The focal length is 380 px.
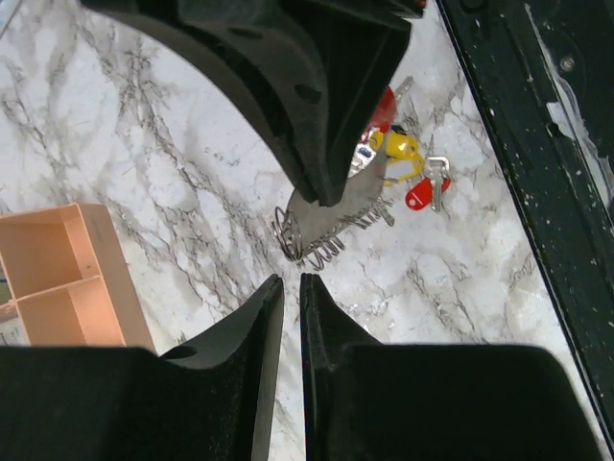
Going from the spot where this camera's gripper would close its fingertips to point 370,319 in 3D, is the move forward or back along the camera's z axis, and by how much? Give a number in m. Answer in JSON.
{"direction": "forward", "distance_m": 0.236}

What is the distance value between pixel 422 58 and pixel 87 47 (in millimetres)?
380

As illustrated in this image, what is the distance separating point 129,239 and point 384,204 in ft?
0.954

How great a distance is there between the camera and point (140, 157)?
1.403 feet

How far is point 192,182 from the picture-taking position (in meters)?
0.417

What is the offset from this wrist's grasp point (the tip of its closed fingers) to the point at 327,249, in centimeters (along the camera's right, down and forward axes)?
(2.5, -0.4, 24.2)

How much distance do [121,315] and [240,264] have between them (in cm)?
13.8

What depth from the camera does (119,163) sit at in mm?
433

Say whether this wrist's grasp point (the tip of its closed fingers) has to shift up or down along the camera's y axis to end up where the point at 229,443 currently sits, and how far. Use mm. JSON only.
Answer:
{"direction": "down", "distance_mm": 18}

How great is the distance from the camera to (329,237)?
0.197 meters

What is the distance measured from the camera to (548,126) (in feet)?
1.147

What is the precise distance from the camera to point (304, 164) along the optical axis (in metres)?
0.147

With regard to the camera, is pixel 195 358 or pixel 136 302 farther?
pixel 136 302

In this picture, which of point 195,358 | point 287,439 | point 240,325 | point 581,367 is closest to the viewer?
point 195,358

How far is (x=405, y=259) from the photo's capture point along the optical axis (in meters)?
0.377

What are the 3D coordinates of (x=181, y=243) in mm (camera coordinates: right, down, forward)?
(-145, 9, 422)

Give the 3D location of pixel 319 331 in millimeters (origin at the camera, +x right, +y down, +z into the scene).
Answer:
(2, 22, 88)

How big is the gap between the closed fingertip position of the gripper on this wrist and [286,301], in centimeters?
25.7

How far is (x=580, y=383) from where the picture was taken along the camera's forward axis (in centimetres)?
35.1

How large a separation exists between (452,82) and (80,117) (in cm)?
41.8

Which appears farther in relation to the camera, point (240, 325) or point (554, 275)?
point (554, 275)

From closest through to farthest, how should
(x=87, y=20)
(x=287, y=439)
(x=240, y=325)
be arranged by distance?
(x=240, y=325), (x=287, y=439), (x=87, y=20)

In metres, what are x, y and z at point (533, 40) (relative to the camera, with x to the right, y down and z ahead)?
(0.208, -0.182, 0.347)

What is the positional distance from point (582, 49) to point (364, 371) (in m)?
0.431

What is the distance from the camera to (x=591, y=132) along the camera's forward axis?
0.339m

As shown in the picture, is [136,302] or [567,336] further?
[136,302]

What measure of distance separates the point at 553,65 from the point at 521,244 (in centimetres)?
16.8
